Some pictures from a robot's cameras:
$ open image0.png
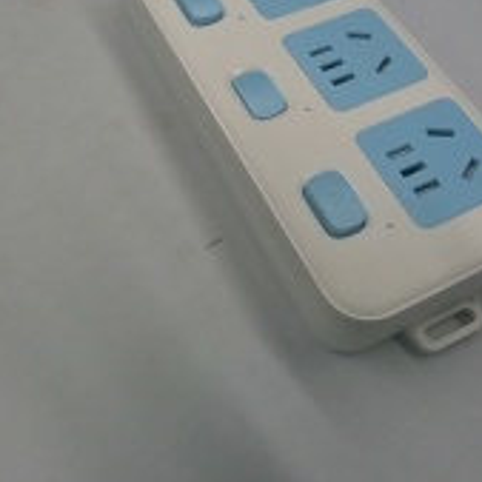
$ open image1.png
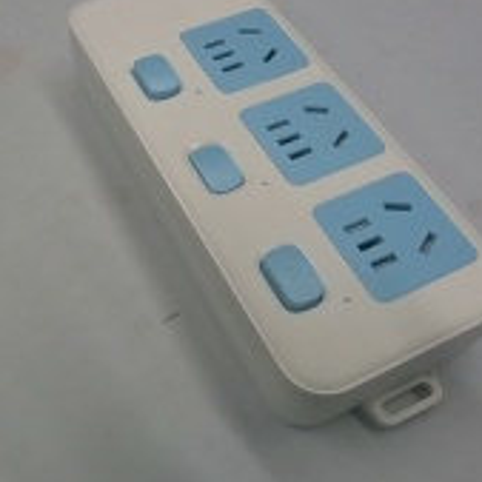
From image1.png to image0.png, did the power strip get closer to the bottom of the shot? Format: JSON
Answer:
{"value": "no"}
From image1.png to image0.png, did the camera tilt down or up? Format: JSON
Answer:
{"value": "down"}
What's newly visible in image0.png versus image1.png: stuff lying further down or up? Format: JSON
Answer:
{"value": "down"}
